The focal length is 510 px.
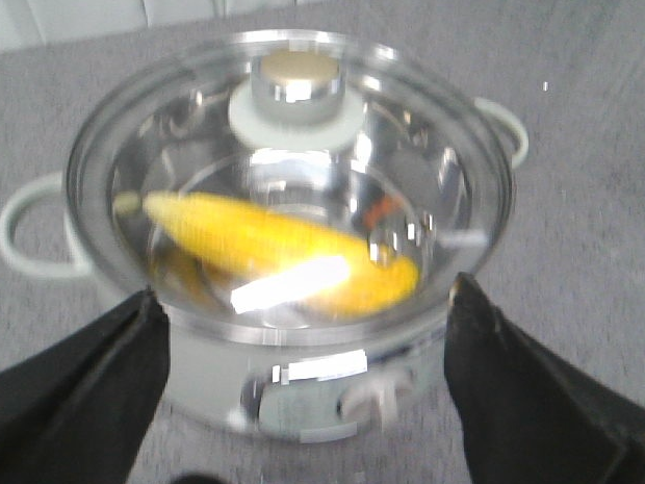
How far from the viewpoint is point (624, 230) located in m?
0.44

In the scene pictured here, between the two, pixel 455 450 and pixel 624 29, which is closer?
pixel 455 450

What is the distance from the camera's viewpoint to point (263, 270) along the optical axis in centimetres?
29.6

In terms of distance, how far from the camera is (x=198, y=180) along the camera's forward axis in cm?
36.1

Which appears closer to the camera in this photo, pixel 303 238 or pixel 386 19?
pixel 303 238

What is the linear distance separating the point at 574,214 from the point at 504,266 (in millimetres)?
96

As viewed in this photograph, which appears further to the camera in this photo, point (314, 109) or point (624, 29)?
point (624, 29)

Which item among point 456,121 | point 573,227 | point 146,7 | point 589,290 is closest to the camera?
point 456,121

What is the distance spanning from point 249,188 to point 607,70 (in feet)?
1.55

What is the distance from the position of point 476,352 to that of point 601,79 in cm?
59.5

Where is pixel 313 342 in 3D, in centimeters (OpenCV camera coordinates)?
(-0.4, 4.1, 21.2)

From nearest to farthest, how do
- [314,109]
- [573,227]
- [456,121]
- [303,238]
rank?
1. [314,109]
2. [303,238]
3. [456,121]
4. [573,227]

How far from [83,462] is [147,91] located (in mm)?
270

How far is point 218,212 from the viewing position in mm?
308

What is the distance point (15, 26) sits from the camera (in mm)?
533

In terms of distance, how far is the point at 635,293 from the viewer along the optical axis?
40.3 centimetres

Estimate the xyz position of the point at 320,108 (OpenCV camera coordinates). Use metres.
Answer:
(-0.001, -0.063, 0.238)

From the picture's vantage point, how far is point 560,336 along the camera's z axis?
0.38 meters

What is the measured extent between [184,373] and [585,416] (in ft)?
0.69

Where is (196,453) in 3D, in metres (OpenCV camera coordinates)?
(-0.075, 0.125, 0.313)

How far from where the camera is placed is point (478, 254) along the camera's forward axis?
0.25m

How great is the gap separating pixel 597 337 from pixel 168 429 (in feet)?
0.99

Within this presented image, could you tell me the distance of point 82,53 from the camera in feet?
1.81
